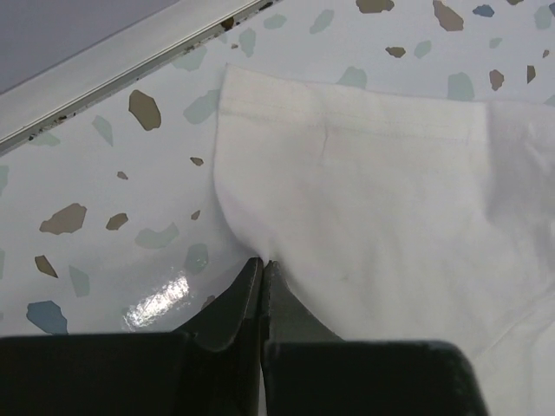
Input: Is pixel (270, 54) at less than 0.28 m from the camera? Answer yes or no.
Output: Yes
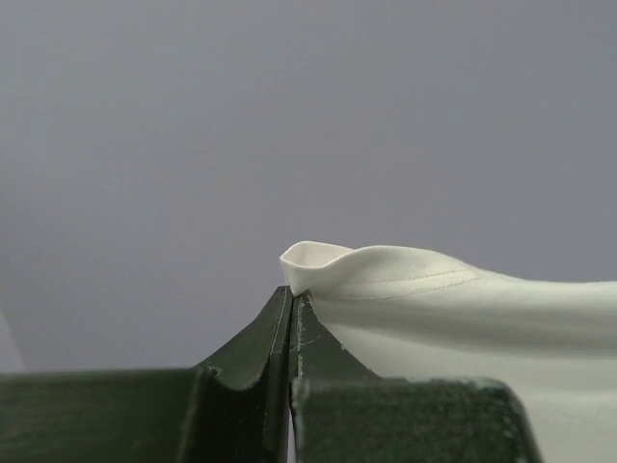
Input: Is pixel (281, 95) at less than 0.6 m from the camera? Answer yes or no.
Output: Yes
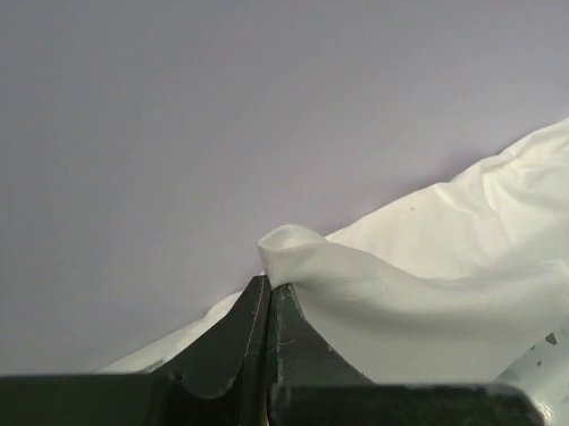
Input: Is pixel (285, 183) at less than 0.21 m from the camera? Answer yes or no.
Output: No
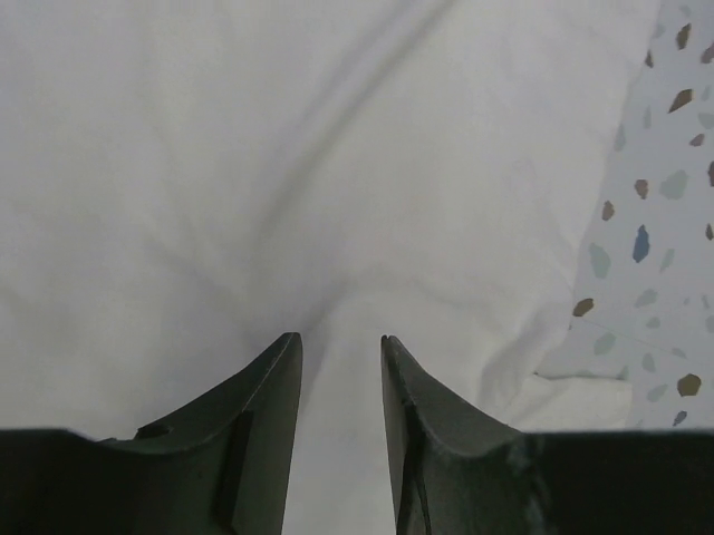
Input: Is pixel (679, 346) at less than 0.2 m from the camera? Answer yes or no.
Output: No
